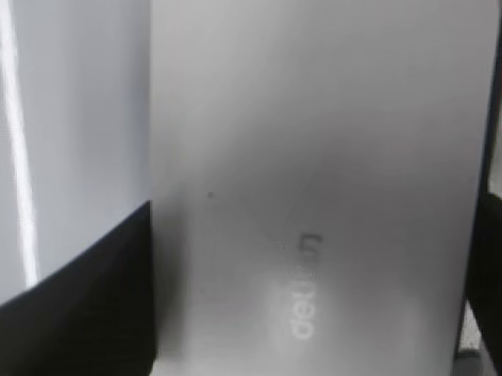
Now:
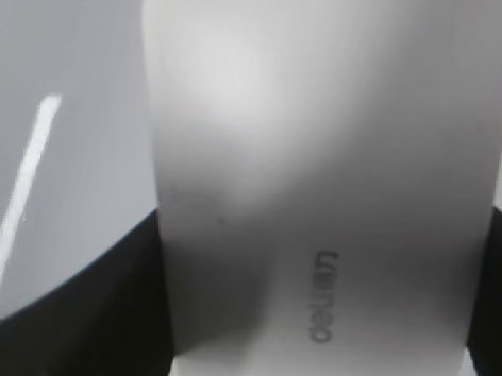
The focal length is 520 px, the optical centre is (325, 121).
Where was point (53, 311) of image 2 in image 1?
on the gripper
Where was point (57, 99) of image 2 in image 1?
out of view
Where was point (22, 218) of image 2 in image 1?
out of view
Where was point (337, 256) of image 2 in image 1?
moved
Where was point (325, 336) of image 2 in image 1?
moved
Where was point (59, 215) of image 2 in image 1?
out of view
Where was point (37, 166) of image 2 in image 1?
out of view
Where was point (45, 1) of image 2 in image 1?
out of view
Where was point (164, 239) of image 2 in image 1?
on the gripper
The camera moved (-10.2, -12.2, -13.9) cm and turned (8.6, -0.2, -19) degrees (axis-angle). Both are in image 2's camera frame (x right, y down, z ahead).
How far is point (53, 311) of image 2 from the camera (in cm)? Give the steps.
In image 1: it moves with the camera, so can't triangulate
Estimated depth ≈ 7.5 cm
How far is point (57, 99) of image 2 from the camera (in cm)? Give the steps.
In image 1: out of view, so can't triangulate
Estimated depth ≈ 29.8 cm
